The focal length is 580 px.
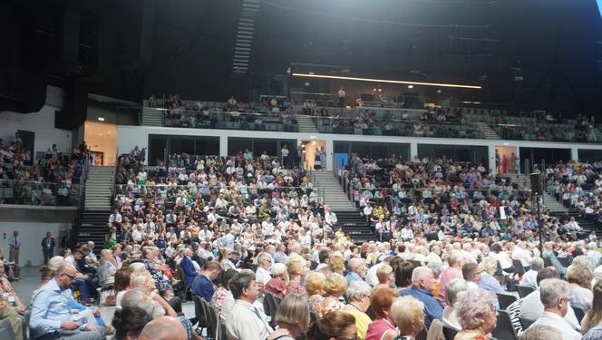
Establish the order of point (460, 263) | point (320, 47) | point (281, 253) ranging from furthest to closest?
point (320, 47) > point (281, 253) > point (460, 263)

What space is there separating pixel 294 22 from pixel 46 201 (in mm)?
19331

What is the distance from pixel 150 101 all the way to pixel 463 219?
1640cm

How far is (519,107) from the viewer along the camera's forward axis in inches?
1486

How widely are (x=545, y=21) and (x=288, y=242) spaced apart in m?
26.6

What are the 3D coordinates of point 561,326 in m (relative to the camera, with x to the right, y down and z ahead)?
(2.10, 1.26, 4.63)

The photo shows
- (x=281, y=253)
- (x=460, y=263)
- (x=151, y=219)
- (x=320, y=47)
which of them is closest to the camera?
(x=460, y=263)

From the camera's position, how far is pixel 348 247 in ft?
48.8

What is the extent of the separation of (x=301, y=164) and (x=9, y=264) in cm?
1459

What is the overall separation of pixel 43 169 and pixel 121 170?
11.1 ft

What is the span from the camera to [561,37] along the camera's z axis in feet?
121

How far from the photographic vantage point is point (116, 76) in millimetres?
30406

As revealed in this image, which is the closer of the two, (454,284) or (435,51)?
(454,284)

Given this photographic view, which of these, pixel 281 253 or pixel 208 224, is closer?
pixel 281 253

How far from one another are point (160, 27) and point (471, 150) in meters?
18.1

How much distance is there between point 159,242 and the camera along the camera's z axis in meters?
18.7

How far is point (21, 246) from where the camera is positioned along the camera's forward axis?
22.1 meters

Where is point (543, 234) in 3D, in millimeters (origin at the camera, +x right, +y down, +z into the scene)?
(9818, 2606, 23281)

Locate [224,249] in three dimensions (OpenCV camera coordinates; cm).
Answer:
(-149, 155, 1119)

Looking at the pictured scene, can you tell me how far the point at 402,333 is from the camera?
4.27m

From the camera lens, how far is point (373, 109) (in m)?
33.9

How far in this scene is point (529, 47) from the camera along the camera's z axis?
37.0 m

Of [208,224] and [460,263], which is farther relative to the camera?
[208,224]
